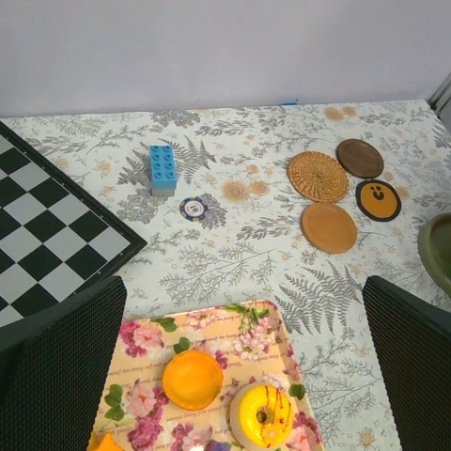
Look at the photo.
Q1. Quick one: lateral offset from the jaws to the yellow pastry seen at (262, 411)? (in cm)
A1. Right 1.4 centimetres

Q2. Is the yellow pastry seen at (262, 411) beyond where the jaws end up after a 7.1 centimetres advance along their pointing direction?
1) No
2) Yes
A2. 1

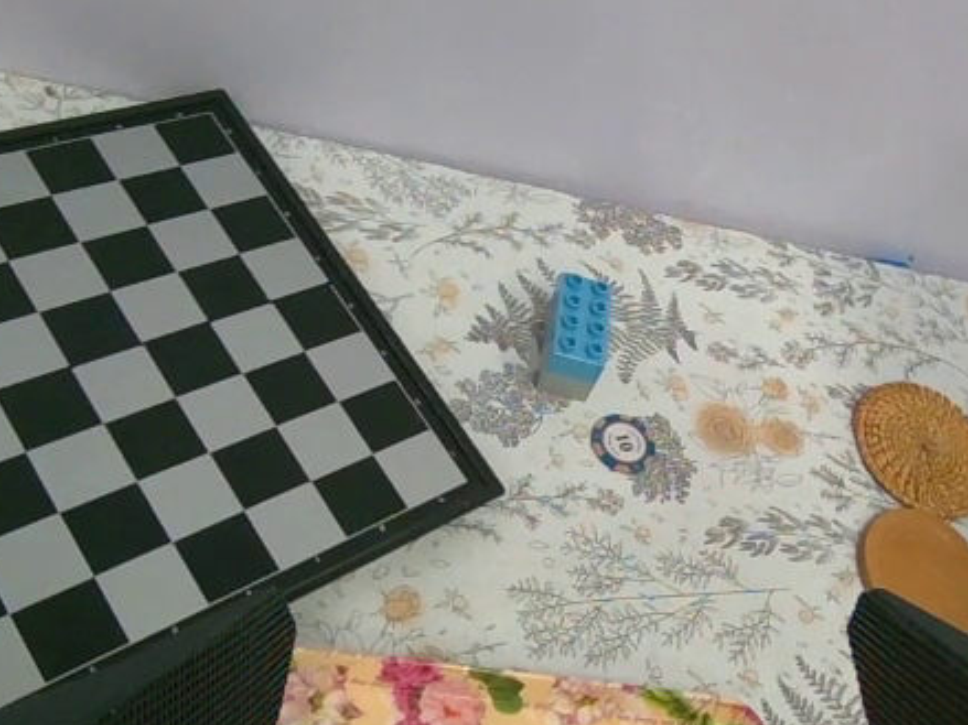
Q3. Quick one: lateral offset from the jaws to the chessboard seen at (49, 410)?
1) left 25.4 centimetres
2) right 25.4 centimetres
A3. 1

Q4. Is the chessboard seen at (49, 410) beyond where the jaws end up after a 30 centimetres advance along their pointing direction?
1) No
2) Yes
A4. 1

